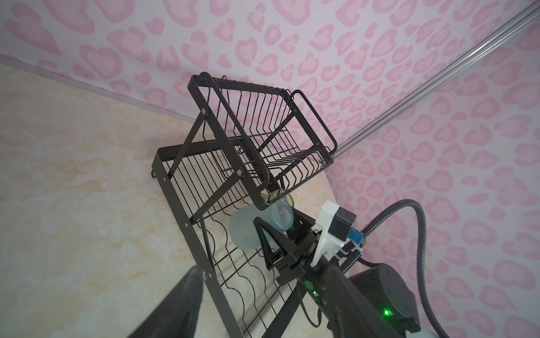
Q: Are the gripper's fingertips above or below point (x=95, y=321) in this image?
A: above
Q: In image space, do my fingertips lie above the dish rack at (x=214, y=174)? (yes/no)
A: no
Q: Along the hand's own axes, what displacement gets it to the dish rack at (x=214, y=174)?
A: left 132 millimeters, then down 155 millimeters, then forward 387 millimeters
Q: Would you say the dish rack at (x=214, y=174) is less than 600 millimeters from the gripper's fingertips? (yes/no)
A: yes
